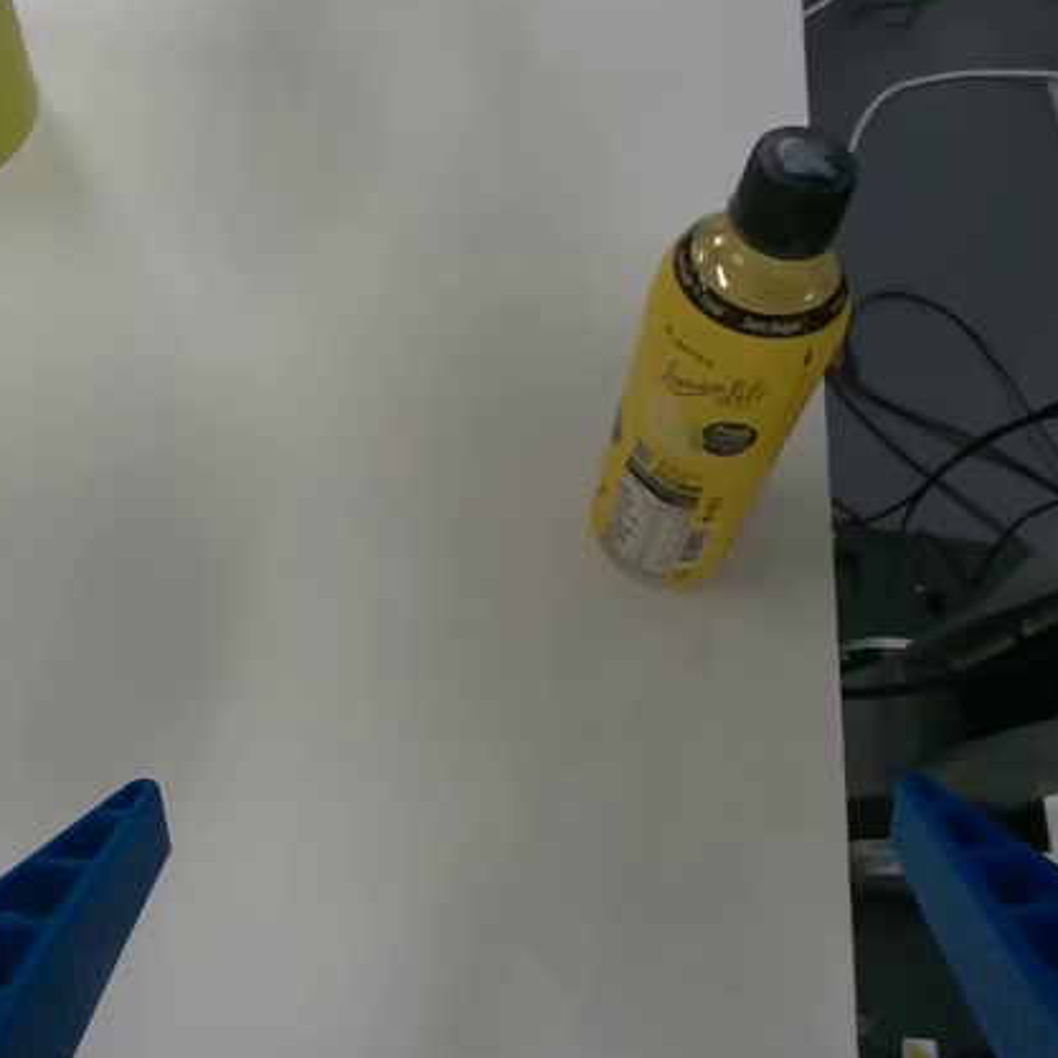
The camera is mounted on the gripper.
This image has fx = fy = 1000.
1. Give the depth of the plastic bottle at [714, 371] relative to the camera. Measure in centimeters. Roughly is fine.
around 31 centimeters
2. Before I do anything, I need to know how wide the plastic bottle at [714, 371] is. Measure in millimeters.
around 61 millimeters
